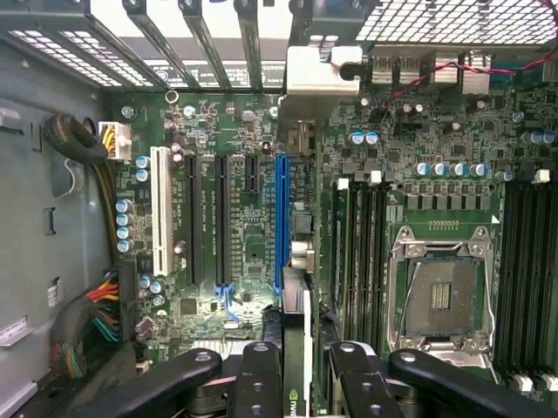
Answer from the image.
What is the distance between the camera and pixel (197, 35)? Answer in a sentence.
In this image, the depth of pixel (197, 35) is roughly 14.3 centimetres.
How far away does pixel (234, 205) sit from the point where this was shot? Answer in a sentence.
The distance from the camera to pixel (234, 205) comes out to 23.9 centimetres.
Please compare pixel (116, 401) and pixel (270, 183) and say which is nearer to the camera. Answer in a sentence.
Between pixel (116, 401) and pixel (270, 183), the one that comes first in depth is pixel (116, 401).
Is the distance from the camera to pixel (450, 113) smaller than the distance from the camera to pixel (297, 321)? (yes/no)
no
How far does the camera sit from pixel (490, 74)? Tell me briefly.
The camera is separated from pixel (490, 74) by 22.8 centimetres.
